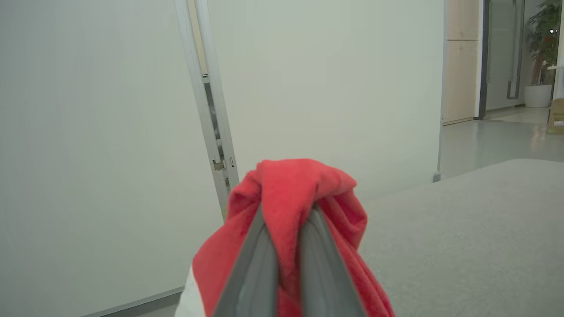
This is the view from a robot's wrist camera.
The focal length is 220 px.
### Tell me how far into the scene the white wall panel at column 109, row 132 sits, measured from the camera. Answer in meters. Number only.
0.604

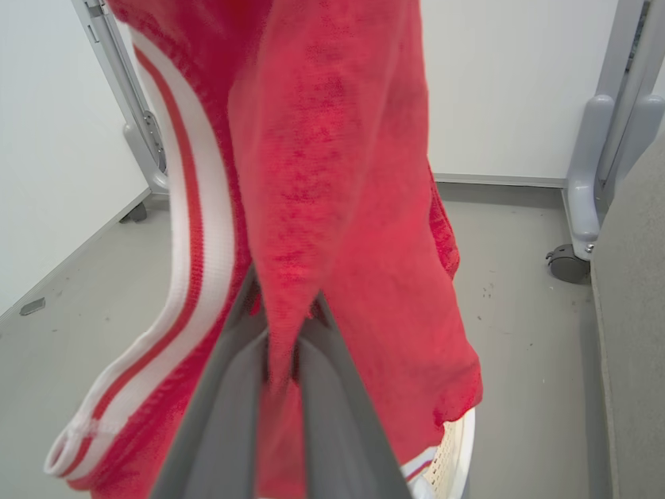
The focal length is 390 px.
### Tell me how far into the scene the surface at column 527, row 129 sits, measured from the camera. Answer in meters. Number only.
0.750

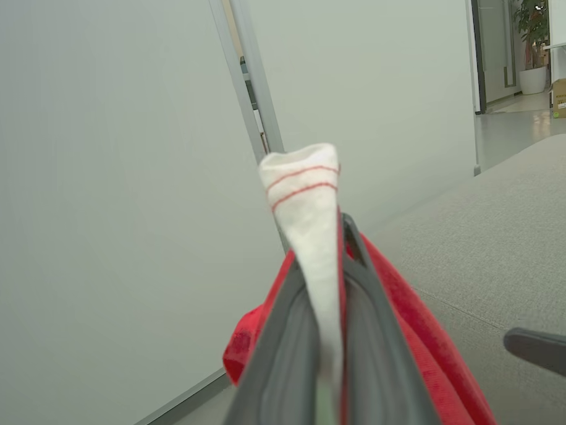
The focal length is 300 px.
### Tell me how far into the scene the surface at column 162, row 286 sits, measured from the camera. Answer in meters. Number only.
0.707

